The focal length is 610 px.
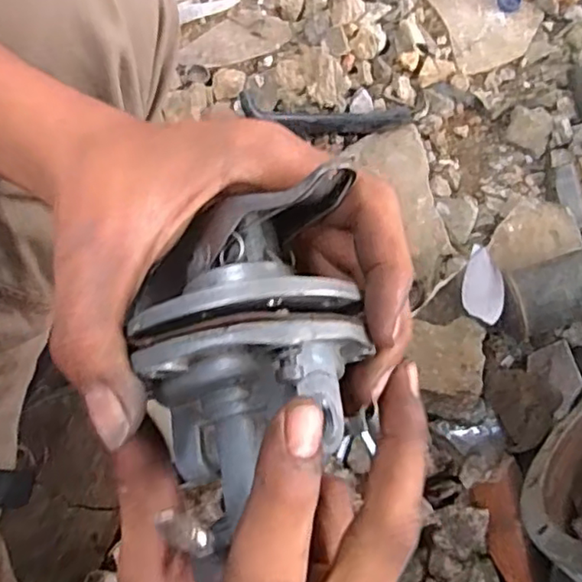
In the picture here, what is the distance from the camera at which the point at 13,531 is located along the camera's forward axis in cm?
59.6

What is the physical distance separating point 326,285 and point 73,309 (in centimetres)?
6.9

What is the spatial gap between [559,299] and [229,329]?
0.549 meters

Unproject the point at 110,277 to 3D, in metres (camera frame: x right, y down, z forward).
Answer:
(-0.051, -0.005, 0.178)

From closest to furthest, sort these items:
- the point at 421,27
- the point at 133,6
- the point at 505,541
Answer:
the point at 133,6 < the point at 505,541 < the point at 421,27

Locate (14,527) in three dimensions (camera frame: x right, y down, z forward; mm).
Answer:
(-248, 210, 597)

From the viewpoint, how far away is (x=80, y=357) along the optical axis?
6.62 inches

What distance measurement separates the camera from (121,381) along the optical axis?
0.553 feet

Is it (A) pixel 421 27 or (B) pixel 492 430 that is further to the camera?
(A) pixel 421 27

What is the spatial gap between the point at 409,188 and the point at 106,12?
47.4cm

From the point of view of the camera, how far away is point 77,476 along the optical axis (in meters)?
0.609

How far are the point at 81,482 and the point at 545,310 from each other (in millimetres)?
488

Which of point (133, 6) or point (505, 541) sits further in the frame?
point (505, 541)

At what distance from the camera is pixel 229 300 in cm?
16.3

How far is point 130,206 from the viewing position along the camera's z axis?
7.40 inches

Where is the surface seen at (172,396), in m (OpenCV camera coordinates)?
(-0.033, 0.029, 0.181)

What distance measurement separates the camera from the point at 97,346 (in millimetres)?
168

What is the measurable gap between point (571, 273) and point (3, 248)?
530 mm

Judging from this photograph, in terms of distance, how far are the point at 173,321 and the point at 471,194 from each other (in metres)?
0.627

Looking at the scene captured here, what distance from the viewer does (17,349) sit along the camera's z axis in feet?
1.250

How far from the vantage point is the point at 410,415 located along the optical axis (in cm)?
19.6

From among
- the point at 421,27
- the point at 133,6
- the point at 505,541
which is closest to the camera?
the point at 133,6
